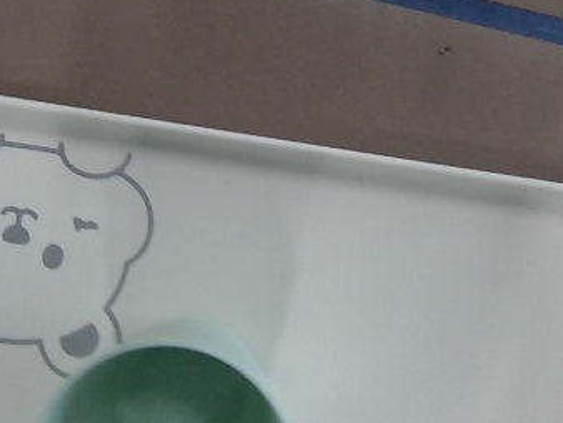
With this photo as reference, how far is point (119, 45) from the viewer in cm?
29.3

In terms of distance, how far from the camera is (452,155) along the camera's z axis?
0.992ft

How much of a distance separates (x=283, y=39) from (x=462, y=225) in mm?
100

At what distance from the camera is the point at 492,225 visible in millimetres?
303

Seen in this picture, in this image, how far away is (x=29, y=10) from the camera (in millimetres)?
290

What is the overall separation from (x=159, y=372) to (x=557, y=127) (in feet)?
0.59

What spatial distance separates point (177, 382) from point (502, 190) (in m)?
0.14

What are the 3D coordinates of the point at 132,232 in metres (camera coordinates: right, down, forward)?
(-0.058, 0.008, 0.296)

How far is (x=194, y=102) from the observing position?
0.969 ft

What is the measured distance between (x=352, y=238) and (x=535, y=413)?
0.321ft

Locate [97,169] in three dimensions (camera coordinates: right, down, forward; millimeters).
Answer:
(-71, -16, 294)

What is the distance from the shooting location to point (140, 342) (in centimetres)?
29.4

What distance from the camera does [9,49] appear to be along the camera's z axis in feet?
0.95

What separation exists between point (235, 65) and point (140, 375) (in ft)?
0.41

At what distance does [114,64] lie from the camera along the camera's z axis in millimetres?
293

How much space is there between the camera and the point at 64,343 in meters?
0.30

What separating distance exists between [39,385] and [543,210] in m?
0.21

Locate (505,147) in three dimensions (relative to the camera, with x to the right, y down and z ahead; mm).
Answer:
(87, -25, 303)
